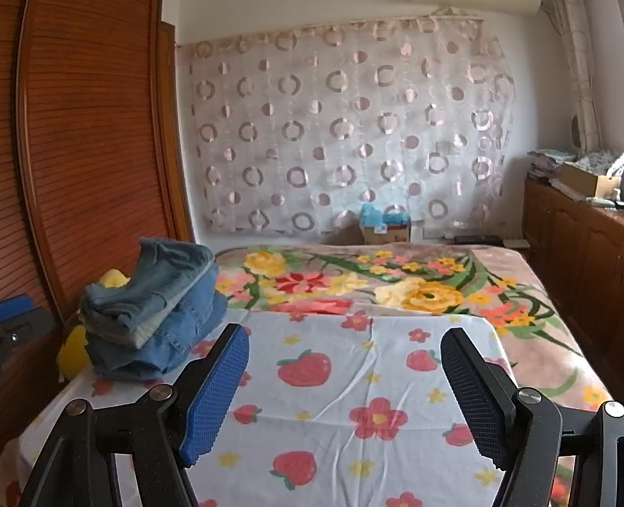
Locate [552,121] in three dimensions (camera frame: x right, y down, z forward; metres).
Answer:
(1.650, -0.918, 1.623)

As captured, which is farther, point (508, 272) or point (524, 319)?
point (508, 272)

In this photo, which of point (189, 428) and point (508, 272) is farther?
point (508, 272)

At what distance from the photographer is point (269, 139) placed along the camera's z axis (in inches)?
82.36

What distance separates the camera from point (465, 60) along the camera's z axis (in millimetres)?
1615

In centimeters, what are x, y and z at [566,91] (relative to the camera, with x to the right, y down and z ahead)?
(176.2, -114.5, 150.3)

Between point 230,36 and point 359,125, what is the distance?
1153mm

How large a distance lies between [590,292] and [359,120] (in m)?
1.708

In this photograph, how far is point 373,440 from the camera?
316 mm

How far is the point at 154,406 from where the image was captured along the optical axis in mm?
73

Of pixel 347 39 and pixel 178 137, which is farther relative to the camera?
pixel 178 137

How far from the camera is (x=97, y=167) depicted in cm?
91.8

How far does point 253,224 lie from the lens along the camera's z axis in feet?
7.710

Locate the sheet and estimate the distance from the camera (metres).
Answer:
[353,399], 0.380 metres

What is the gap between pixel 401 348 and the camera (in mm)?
459

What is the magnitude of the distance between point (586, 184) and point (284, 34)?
6.798ft

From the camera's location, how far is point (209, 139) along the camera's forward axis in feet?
7.085

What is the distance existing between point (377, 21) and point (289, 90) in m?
0.759
